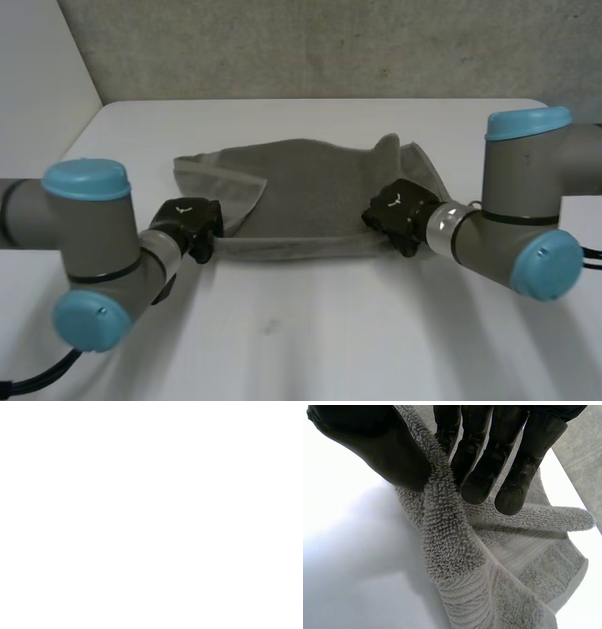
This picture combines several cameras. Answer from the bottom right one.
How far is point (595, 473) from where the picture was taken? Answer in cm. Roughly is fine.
50 centimetres, roughly.
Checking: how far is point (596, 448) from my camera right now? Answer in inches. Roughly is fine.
It's roughly 20 inches from the lens.
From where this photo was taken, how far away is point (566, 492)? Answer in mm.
Looks like 493 millimetres.
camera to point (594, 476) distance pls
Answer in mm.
Maybe 502 millimetres.
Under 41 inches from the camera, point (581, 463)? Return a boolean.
True
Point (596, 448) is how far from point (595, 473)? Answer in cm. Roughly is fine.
About 7 centimetres.
